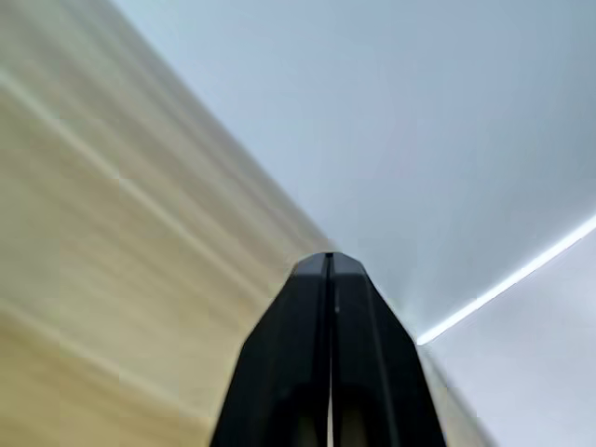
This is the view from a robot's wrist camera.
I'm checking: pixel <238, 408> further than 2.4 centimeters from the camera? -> Yes.
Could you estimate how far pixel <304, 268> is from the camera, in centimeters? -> Maybe 8.0 centimeters.
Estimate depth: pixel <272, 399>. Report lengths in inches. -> It's about 2.0 inches away.
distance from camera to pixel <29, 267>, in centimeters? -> Roughly 13.8 centimeters.
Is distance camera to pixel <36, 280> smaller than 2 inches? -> No.
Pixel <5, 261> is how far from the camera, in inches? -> Approximately 5.1 inches.
